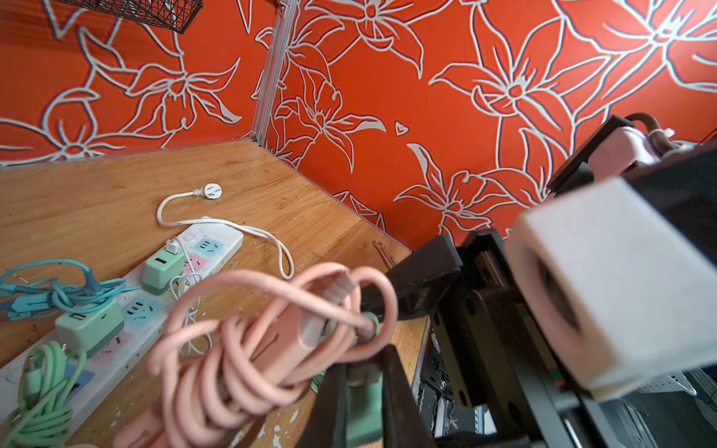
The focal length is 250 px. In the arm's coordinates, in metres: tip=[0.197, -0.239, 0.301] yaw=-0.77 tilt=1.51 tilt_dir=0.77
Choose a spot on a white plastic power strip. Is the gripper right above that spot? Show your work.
White plastic power strip: pixel (213, 241)
Where the gripper would land: (362, 360)
Offset right in the picture ≈ -0.169 m
Offset up in the picture ≈ 0.295 m
Picture right, in the arm's axes = (cos(yaw), sin(yaw)) = (cos(-0.77), sin(-0.77)) = (0.718, -0.696)
Picture up, in the arm's axes = (-sin(yaw), cos(yaw)) = (0.696, 0.718)
Move = offset right × picture right + offset up × picture up = -0.169 × (0.718, -0.696) + 0.295 × (0.696, 0.718) = (0.084, 0.329) m
New position = tip + move = (0.197, -0.239) + (0.084, 0.329) = (0.281, 0.090) m
Distance to move = √(0.084² + 0.329²) = 0.340 m
Lined up (within 0.02 m)? 0.340 ≥ 0.02, so no
